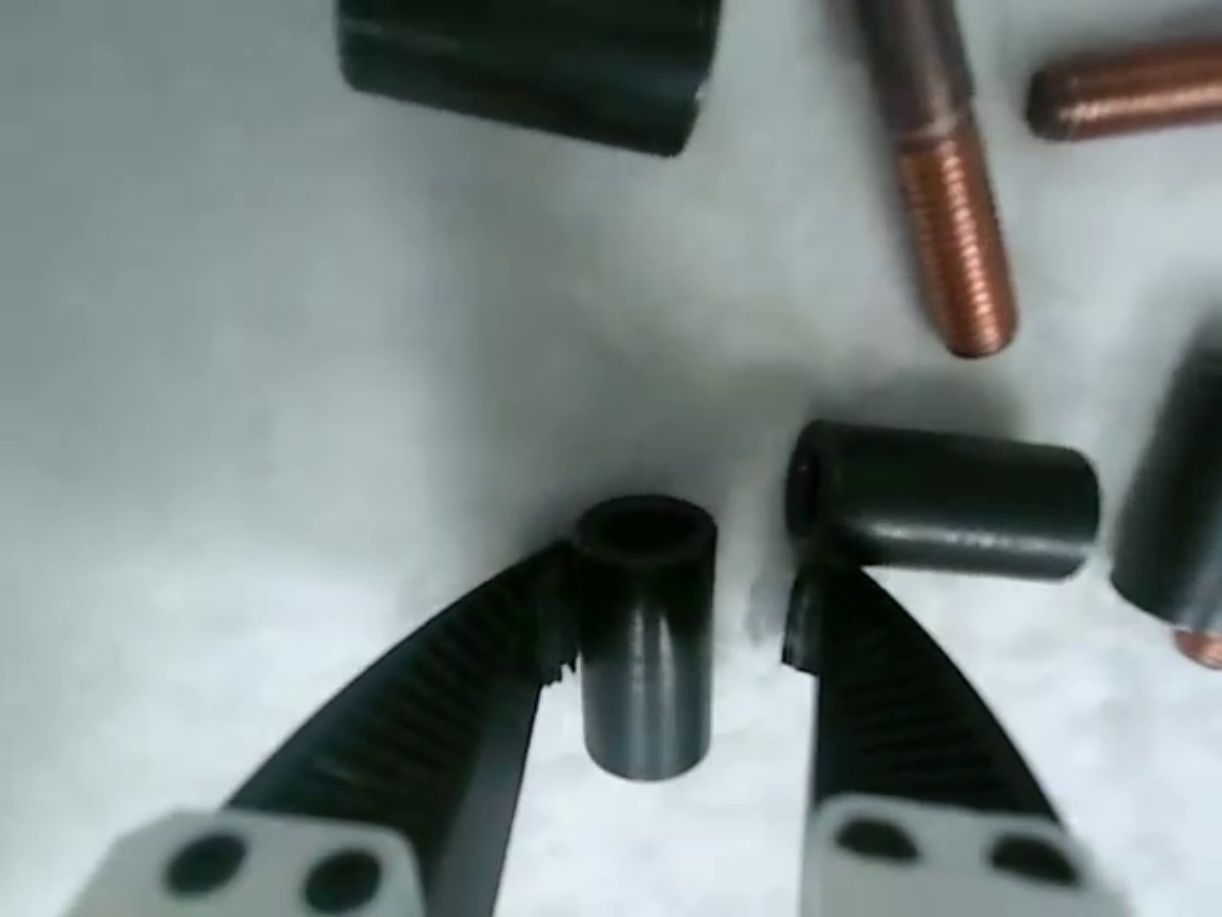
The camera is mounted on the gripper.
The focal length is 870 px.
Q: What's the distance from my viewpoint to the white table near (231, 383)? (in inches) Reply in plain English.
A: From the lens, the white table near (231, 383) is about 3.8 inches away.
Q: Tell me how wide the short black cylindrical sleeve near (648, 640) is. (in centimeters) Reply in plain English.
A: The true width of the short black cylindrical sleeve near (648, 640) is 1.6 centimeters.
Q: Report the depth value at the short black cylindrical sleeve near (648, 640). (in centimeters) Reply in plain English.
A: From where the picture was taken, the short black cylindrical sleeve near (648, 640) is about 10.3 centimeters away.
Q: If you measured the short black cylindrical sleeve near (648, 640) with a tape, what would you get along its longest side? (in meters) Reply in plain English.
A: The longest measurement of the short black cylindrical sleeve near (648, 640) is around 0.037 meters.
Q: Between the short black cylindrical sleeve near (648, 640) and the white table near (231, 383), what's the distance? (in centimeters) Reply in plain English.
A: Measured in 3D, the distance from the short black cylindrical sleeve near (648, 640) to the white table near (231, 383) is 5.6 centimeters.
